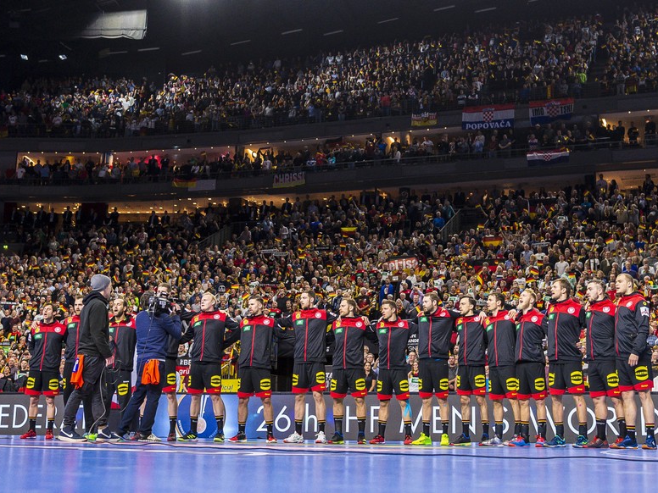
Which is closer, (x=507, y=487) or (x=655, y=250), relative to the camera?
(x=507, y=487)

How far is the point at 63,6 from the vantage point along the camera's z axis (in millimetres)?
50056

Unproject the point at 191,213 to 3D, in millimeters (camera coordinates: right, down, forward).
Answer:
(-8043, -1905, 46131)

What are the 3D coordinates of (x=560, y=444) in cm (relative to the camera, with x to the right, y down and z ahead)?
(368, 314, 1264)

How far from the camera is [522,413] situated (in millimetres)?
13208

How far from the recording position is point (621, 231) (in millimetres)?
28997

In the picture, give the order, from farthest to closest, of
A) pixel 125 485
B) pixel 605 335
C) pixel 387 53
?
pixel 387 53 > pixel 605 335 > pixel 125 485

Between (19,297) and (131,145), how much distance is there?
19.2m

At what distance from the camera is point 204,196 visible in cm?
4627

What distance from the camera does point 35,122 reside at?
48071 mm

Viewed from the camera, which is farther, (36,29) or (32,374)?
(36,29)

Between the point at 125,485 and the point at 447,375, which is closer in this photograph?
the point at 125,485

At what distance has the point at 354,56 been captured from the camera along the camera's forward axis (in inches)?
1925

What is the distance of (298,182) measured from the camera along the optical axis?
42.4m

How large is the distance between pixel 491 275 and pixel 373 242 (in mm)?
7349

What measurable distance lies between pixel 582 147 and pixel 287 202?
49.4ft

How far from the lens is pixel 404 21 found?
4974 centimetres

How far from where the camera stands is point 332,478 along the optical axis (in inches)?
289

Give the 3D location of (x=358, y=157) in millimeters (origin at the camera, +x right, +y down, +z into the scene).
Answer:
(1545, -4686, 41935)

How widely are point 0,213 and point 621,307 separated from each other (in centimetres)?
4309

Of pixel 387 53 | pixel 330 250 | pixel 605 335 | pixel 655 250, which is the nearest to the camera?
pixel 605 335

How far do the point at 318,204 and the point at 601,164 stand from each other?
595 inches

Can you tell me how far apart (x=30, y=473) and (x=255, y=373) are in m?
6.88
